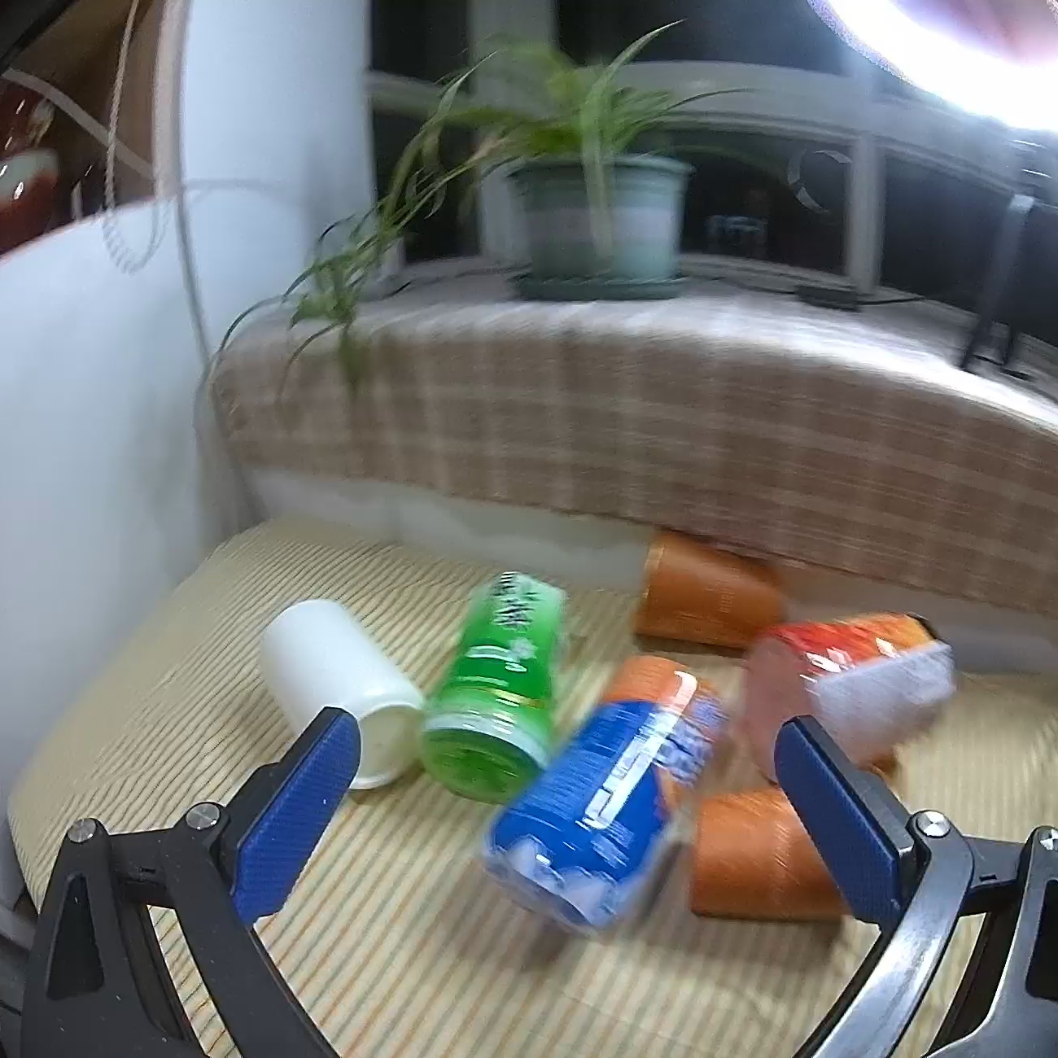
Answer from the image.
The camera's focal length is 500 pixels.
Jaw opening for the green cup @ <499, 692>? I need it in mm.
Approx. 58 millimetres.

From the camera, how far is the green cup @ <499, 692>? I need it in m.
Approx. 0.227 metres.

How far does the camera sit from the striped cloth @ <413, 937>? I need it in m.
Approx. 0.180 metres.

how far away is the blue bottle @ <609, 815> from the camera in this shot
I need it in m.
Approx. 0.176 metres.

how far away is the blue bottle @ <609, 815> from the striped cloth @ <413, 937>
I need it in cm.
Approx. 11.8 centimetres.

